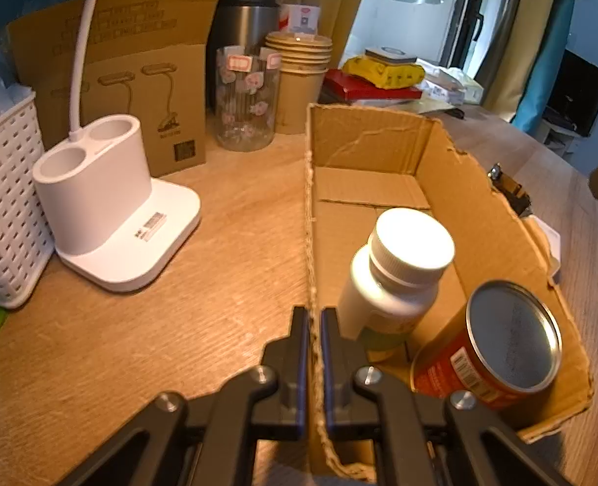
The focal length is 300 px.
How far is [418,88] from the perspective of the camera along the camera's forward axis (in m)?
0.493

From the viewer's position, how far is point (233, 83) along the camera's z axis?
0.250 m

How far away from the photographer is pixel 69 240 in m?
0.158

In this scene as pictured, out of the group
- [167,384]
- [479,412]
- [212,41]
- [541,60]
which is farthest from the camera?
[541,60]

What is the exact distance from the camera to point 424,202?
25.6 cm

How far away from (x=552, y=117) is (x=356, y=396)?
155.9 cm

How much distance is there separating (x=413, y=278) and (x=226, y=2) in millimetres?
343

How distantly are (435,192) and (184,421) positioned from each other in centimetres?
25.5

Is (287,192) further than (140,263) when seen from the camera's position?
Yes

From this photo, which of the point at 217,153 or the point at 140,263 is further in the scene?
the point at 217,153

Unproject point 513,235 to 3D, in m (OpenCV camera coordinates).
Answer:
(0.129, -0.005, 0.148)

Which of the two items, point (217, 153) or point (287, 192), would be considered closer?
point (287, 192)

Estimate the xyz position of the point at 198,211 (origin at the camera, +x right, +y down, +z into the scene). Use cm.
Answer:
(-7.4, -2.3, 21.2)

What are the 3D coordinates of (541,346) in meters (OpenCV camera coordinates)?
(0.104, 0.045, 0.093)

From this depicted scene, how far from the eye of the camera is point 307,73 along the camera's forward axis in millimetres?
284

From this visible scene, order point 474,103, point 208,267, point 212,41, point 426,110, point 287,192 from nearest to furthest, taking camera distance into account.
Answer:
point 208,267, point 287,192, point 212,41, point 426,110, point 474,103

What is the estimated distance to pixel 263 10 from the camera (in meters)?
0.267

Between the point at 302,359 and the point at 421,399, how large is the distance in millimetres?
38

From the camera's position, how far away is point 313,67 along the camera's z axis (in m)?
0.283

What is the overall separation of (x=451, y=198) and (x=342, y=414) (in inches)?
8.12

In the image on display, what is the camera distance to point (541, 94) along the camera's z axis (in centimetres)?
75.1

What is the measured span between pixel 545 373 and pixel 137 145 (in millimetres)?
268

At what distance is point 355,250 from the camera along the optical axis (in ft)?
0.702
